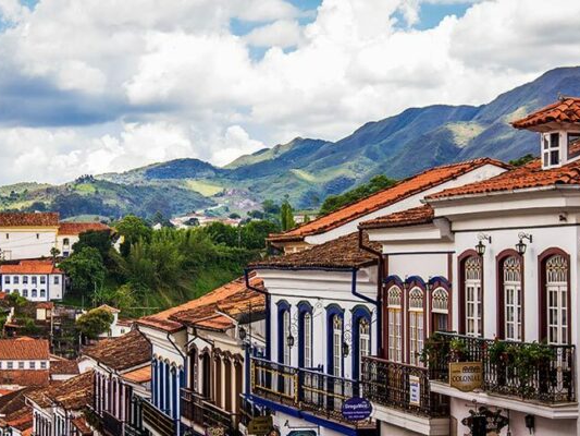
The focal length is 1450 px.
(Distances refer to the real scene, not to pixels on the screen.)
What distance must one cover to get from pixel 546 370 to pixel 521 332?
1336 mm

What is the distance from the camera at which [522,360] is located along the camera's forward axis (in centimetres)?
1826

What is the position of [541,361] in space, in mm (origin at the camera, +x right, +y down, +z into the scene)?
(3131, 1783, 18043)

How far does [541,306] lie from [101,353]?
34870 mm

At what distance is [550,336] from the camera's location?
18.7 metres

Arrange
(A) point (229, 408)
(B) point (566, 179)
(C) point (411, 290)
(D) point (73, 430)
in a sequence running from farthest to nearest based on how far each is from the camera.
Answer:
(D) point (73, 430) → (A) point (229, 408) → (C) point (411, 290) → (B) point (566, 179)

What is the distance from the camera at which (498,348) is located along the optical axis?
62.4 ft

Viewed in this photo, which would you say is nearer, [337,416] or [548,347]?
[548,347]

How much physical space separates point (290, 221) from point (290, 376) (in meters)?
39.0

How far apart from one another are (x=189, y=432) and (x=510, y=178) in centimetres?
1832

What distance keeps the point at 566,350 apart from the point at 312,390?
384 inches

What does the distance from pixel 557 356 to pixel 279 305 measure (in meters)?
12.6

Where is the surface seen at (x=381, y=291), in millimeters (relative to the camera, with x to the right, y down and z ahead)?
(1570, 1262, 24897)

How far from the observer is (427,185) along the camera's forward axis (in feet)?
99.1

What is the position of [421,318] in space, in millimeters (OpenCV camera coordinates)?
(2124, 1624, 23378)

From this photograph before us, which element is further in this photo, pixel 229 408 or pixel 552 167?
pixel 229 408

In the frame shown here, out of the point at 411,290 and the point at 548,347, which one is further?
the point at 411,290

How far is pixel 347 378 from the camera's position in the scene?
26166 millimetres

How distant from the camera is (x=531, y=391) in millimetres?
18325

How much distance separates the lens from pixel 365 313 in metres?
25.6

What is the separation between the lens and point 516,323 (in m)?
19.6

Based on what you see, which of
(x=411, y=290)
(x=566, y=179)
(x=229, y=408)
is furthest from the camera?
(x=229, y=408)

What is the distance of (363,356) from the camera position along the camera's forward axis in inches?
959
